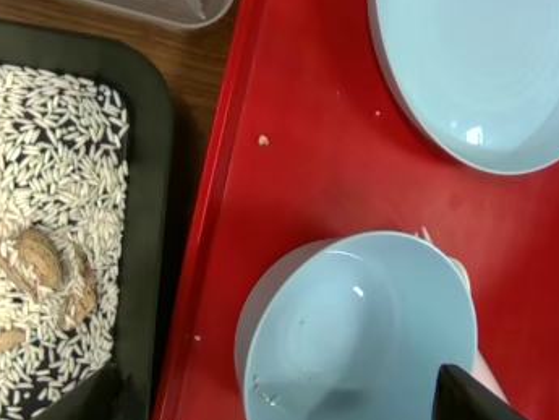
The distance between the lens and point [201, 244] is 23.5 cm.
From point [26, 224] to point [506, 96] it is 25.8 cm.
From the viewpoint of this photo, point [242, 312] is 25.0 cm away.
Between point [506, 96] and point [31, 80], the one lying at greater depth is point [506, 96].
